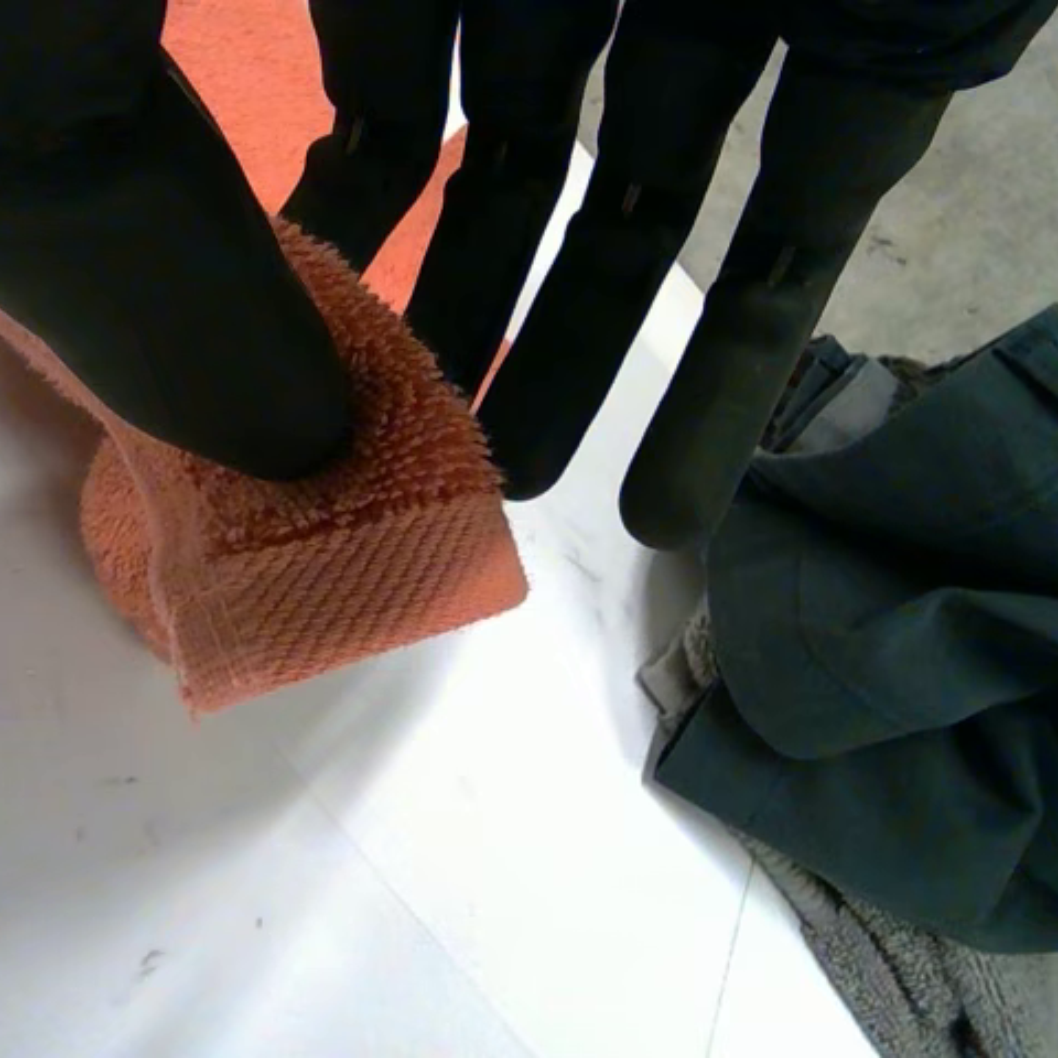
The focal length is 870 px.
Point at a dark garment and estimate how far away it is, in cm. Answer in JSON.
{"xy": [898, 640], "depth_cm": 22.2}
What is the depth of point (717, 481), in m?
0.121
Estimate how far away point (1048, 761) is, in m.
0.239
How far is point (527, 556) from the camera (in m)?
0.304
